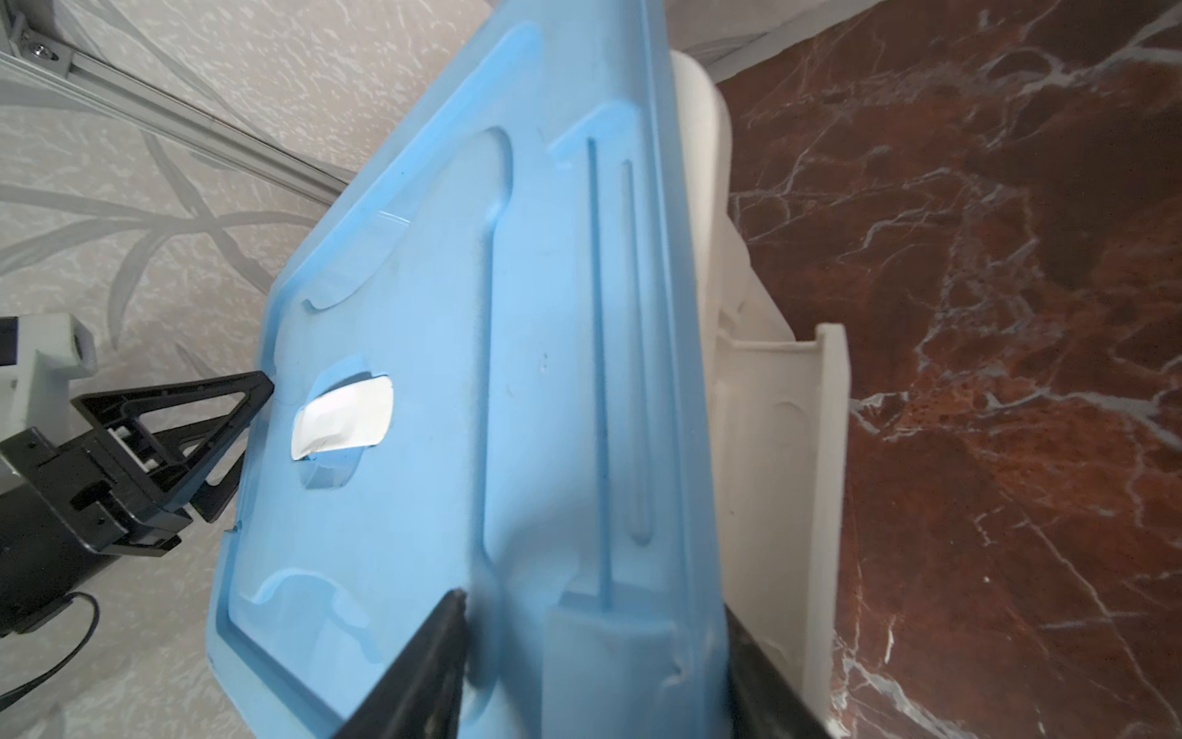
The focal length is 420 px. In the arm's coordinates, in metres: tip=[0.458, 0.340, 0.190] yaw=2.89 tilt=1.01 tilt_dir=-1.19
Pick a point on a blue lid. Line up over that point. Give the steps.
Blue lid: pixel (490, 278)
Where the gripper would land: (570, 610)
Error right in the picture ≈ -0.022 m
Error up in the picture ≈ 0.082 m
Picture right, in the arm's axes = (cos(yaw), sin(yaw)) = (cos(2.89), sin(2.89)) = (-0.969, 0.249)
Picture up, in the arm's axes = (-sin(yaw), cos(yaw)) = (-0.249, -0.969)
Move = error right * picture right + error up * picture up = -0.022 * (-0.969, 0.249) + 0.082 * (-0.249, -0.969) = (0.001, -0.085) m
New position = tip + move = (0.458, 0.340) + (0.001, -0.085) = (0.459, 0.255) m
Length of the move = sqrt(0.001^2 + (-0.085)^2) = 0.085 m
Lined up before the move (within 0.02 m)? 0.085 >= 0.02, so no
